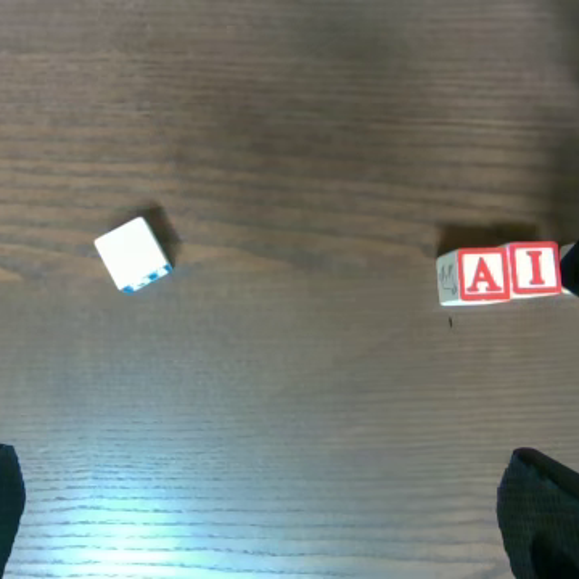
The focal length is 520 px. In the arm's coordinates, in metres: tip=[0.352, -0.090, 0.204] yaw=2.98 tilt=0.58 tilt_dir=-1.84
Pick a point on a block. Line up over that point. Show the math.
Block: at (129, 248)
Spot straight below the gripper: (228, 392)
Gap right in the picture ≈ -0.055 m
Gap up in the picture ≈ 0.078 m
Picture right, in the arm's axes = (cos(yaw), sin(yaw)) = (cos(2.98), sin(2.98)) = (-0.987, 0.161)
Picture up, in the arm's axes = (-sin(yaw), cos(yaw)) = (-0.161, -0.987)
Move = gap right * picture right + gap up * picture up = -0.055 * (-0.987, 0.161) + 0.078 * (-0.161, -0.987) = (0.042, -0.086) m
Target = tip + move = (0.352, -0.090) + (0.042, -0.086) = (0.394, -0.176) m
Distance to move = sqrt(0.042^2 + (-0.086)^2) = 0.096 m
Lined up to begin with (within 0.02 m)? 0.096 >= 0.02, so no
